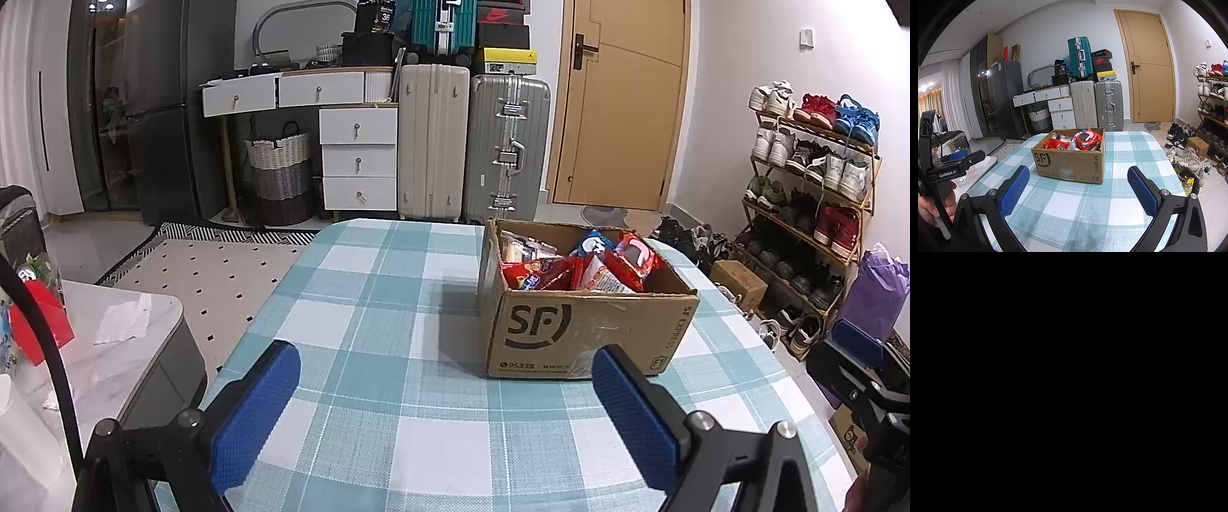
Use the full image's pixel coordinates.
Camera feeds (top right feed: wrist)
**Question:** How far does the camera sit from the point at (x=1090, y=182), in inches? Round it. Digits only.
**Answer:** 12

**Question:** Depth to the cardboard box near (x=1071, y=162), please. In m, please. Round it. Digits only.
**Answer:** 0.31

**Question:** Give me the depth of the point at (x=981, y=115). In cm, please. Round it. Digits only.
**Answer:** 209

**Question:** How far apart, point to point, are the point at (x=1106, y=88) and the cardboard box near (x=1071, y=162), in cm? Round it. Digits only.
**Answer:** 138

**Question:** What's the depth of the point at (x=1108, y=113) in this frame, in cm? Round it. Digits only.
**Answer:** 159

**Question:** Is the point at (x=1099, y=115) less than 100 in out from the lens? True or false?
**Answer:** True

